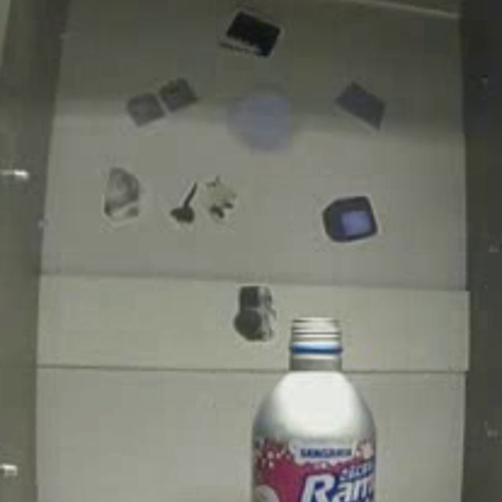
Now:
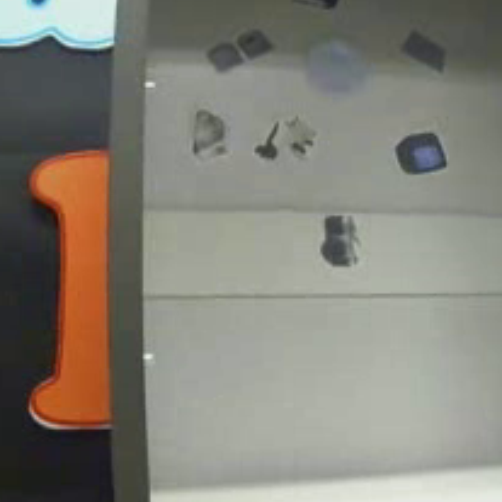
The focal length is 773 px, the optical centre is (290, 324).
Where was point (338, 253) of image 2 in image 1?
[251, 326]
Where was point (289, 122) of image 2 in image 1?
[209, 183]
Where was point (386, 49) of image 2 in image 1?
[321, 103]
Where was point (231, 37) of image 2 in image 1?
[153, 87]
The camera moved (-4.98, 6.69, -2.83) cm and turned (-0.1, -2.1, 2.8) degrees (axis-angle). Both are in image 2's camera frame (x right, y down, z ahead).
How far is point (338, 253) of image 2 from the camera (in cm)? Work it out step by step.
In image 1: (251, 326)
Lens distortion: too large to triangulate
Depth by eye ≈ 63.3 cm
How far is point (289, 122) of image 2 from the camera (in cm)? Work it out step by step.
In image 1: (209, 183)
Lens distortion: too large to triangulate
Depth by eye ≈ 64.4 cm
